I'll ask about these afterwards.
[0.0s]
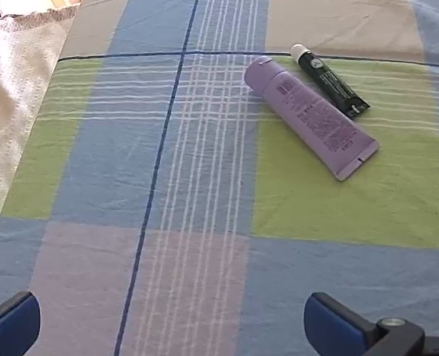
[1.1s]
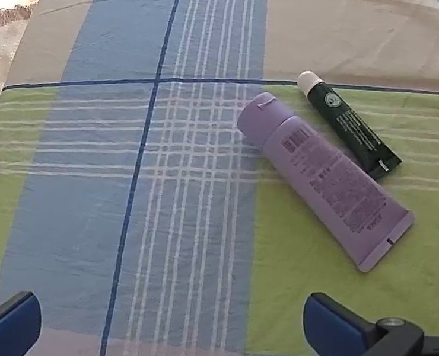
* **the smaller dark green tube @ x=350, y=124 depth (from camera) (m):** 0.258
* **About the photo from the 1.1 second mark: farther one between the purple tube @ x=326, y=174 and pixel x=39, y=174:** pixel x=39, y=174
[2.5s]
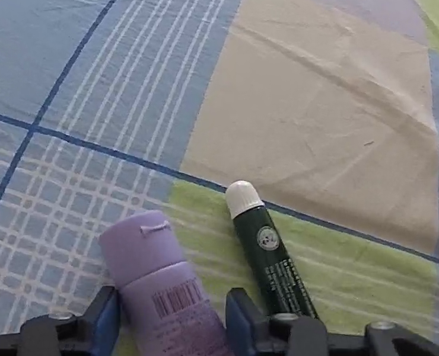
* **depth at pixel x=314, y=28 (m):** 0.280
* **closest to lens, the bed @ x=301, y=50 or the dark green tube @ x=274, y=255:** dark green tube
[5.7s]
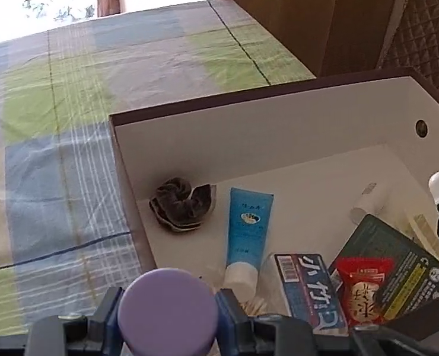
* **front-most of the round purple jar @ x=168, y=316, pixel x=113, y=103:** round purple jar @ x=168, y=316
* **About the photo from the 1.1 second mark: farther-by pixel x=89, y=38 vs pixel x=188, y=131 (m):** 0.052
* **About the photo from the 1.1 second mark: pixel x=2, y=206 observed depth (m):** 0.263
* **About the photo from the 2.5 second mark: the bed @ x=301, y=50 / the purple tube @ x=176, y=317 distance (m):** 0.188
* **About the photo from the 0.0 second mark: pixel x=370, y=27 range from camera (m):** 0.382
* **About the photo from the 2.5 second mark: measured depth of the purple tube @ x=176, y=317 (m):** 0.141
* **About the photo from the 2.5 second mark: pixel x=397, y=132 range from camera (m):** 0.253
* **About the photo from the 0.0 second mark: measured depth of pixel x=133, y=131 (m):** 0.348
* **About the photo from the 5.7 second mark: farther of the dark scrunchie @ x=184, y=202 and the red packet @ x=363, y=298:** dark scrunchie
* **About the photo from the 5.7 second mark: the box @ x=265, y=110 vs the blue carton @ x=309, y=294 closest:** blue carton
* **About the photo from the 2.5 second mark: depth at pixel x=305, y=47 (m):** 0.267
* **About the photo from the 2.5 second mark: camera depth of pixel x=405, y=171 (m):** 0.240
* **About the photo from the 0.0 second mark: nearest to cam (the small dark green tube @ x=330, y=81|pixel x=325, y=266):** pixel x=325, y=266
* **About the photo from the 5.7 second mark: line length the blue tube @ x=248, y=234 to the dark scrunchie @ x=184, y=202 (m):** 0.069
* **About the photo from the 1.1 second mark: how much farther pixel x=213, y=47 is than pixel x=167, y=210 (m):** 0.059
